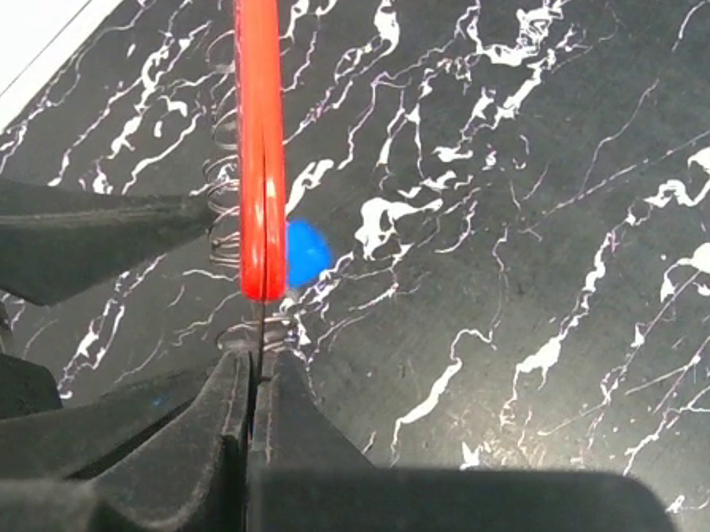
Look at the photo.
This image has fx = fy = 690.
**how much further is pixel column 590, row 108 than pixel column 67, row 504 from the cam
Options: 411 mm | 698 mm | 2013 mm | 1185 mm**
411 mm

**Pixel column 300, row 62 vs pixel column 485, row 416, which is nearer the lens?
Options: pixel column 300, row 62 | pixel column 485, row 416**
pixel column 485, row 416

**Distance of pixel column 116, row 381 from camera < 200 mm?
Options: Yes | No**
No

